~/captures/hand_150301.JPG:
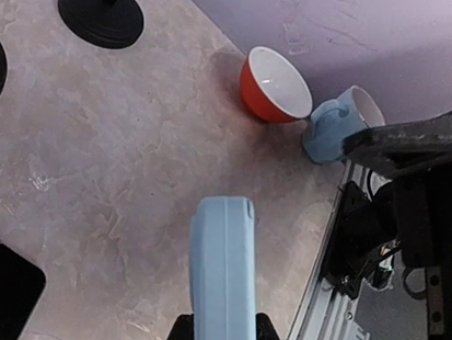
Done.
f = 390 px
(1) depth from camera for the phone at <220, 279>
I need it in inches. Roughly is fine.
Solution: 3 inches.
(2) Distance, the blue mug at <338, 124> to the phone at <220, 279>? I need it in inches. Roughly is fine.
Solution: 18 inches.
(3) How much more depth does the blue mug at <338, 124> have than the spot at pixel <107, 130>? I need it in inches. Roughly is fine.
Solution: 6 inches.
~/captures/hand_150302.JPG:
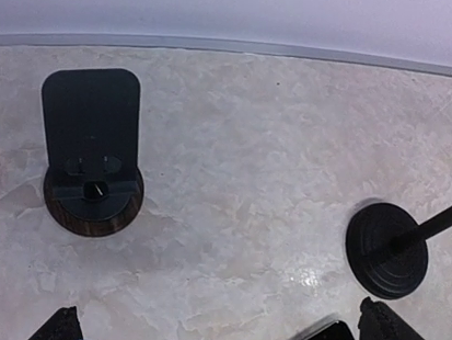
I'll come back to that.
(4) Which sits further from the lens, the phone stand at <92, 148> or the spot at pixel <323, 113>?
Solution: The spot at pixel <323, 113>.
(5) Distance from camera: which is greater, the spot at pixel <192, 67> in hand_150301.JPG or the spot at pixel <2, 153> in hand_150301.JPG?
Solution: The spot at pixel <192, 67> in hand_150301.JPG.
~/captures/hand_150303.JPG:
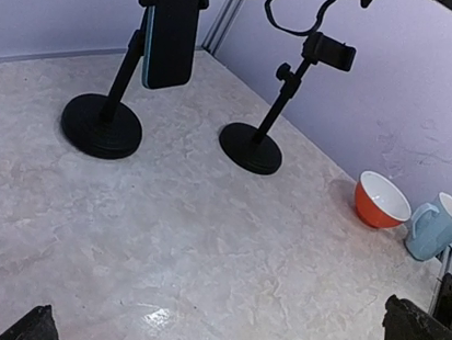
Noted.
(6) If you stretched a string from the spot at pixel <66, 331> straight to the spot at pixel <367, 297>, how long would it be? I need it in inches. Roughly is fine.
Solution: 16 inches.
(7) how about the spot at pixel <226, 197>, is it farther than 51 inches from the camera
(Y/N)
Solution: N.
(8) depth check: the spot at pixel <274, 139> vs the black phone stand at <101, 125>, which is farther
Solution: The spot at pixel <274, 139>.
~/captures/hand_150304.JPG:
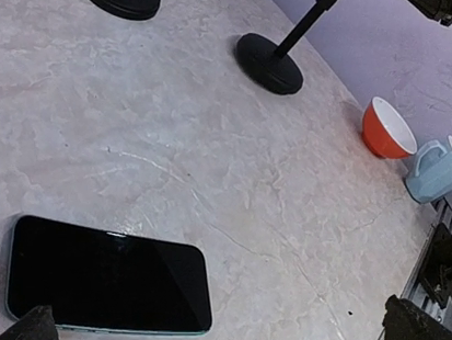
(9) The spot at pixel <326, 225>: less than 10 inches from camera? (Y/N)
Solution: N.
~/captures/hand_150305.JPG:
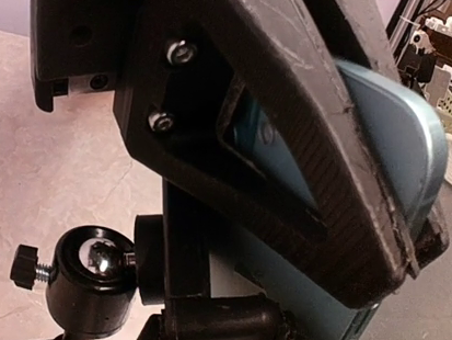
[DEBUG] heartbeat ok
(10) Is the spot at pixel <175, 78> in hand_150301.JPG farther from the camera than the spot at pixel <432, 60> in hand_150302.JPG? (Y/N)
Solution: N.
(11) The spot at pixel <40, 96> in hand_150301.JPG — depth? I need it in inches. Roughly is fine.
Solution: 13 inches.
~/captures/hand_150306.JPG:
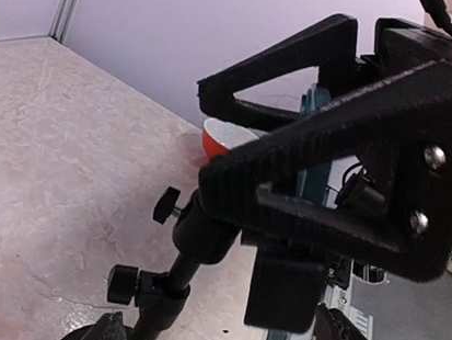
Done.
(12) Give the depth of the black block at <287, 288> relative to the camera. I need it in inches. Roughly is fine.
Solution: 5 inches.
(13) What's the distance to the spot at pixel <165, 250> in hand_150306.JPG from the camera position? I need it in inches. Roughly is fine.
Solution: 17 inches.
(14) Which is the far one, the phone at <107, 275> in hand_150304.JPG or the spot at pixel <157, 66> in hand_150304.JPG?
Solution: The spot at pixel <157, 66> in hand_150304.JPG.
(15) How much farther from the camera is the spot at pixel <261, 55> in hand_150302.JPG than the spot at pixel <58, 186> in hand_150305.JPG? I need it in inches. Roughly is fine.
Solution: 4 inches.
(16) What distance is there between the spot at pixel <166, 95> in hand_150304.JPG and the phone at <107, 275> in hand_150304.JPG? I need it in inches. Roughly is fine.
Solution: 8 inches.
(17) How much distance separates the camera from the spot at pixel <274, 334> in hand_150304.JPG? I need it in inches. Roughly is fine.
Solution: 12 inches.
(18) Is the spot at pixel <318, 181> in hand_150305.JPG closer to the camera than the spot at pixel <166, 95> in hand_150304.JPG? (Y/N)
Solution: Y.
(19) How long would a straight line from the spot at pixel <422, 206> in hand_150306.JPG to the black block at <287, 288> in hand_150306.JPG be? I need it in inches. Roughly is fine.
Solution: 2 inches.
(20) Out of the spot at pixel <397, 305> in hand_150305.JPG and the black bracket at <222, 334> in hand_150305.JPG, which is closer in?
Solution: The black bracket at <222, 334> in hand_150305.JPG.
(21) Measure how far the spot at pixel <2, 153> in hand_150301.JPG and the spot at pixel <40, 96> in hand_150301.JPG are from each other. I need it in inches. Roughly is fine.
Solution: 3 inches.
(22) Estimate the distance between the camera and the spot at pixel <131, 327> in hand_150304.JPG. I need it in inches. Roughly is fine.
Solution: 9 inches.
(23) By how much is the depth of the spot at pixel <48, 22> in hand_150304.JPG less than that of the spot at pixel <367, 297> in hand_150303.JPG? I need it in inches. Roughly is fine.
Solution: 6 inches.
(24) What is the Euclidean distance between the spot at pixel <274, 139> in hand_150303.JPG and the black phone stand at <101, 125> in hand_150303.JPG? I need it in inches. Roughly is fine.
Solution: 13 inches.
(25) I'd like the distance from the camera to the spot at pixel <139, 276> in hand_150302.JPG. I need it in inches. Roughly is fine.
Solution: 13 inches.
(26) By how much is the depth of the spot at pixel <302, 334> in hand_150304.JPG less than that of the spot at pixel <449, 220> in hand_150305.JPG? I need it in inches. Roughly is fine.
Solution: 9 inches.
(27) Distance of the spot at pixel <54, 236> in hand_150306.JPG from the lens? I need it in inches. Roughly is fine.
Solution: 15 inches.
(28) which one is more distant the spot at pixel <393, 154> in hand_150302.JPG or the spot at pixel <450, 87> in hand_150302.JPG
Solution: The spot at pixel <450, 87> in hand_150302.JPG.
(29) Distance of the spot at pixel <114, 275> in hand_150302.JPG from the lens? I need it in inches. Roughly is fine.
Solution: 12 inches.
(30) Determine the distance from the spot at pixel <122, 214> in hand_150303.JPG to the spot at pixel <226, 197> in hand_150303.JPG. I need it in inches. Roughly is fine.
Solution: 6 inches.
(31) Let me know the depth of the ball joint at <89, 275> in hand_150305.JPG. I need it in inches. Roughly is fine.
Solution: 5 inches.
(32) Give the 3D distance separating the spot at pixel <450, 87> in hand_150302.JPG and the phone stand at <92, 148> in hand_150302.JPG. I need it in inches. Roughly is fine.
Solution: 25 inches.
